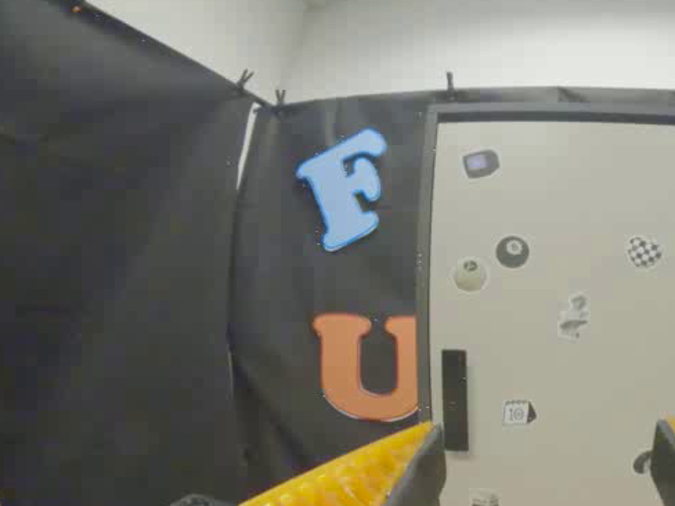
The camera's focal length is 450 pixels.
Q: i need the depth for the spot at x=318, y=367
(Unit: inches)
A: 50 in
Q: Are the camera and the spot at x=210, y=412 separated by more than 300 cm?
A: Nope
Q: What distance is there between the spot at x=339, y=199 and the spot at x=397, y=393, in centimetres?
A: 65 cm
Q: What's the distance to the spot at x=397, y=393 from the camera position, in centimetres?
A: 115 cm
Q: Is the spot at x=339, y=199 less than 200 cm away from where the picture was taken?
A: Yep
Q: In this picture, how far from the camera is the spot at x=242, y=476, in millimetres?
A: 1243 mm
